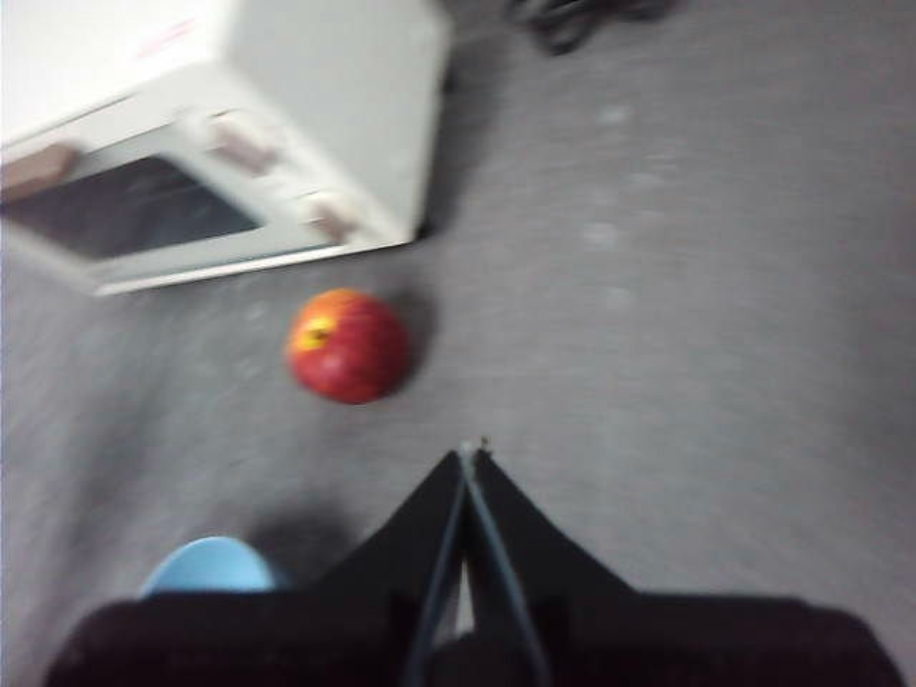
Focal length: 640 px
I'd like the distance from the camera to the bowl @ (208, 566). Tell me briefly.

Somewhere near 40.7 cm.

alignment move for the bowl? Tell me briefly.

16.3 cm to the left and 20.6 cm down.

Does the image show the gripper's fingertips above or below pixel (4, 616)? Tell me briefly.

The gripper's fingertips appear above pixel (4, 616) in the image.

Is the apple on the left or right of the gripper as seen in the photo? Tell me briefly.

Hmm, left.

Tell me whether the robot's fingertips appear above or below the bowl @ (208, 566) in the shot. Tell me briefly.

In the shot, the robot's fingertips are above the bowl @ (208, 566).

